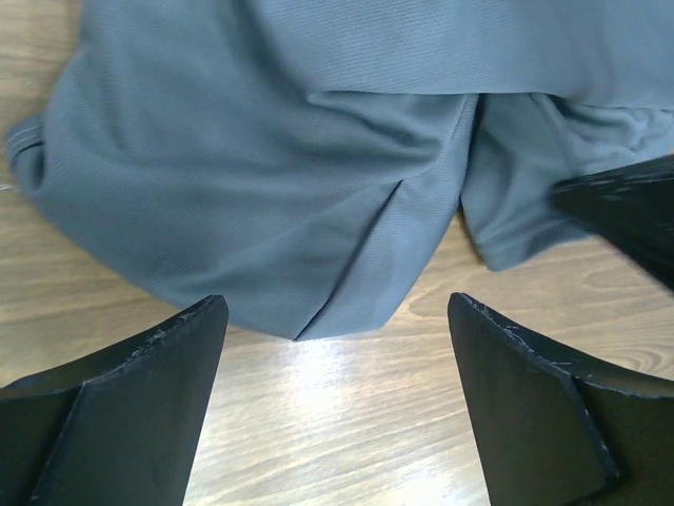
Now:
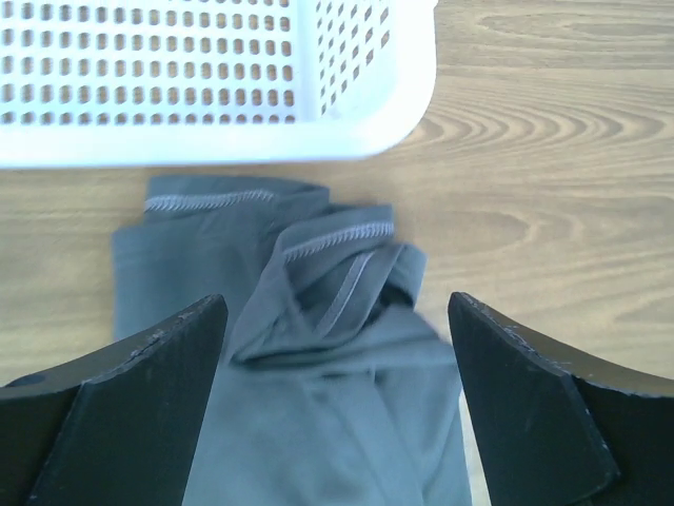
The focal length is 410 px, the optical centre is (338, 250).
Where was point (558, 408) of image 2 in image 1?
on the gripper
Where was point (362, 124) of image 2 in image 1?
out of view
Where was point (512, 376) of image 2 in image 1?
on the gripper
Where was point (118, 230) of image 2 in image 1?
out of view
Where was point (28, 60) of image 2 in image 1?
out of view
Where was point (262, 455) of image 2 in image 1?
out of view
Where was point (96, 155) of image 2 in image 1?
out of view
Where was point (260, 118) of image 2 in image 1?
out of view
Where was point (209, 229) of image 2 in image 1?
out of view
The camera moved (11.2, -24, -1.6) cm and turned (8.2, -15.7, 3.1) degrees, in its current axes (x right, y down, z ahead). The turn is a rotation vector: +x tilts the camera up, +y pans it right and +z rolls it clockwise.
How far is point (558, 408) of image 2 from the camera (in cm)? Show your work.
Same point in image 1: it moves with the camera, so can't triangulate
Depth ≈ 7.5 cm
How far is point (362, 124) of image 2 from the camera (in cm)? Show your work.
Same point in image 1: out of view, so can't triangulate
Depth ≈ 14.9 cm
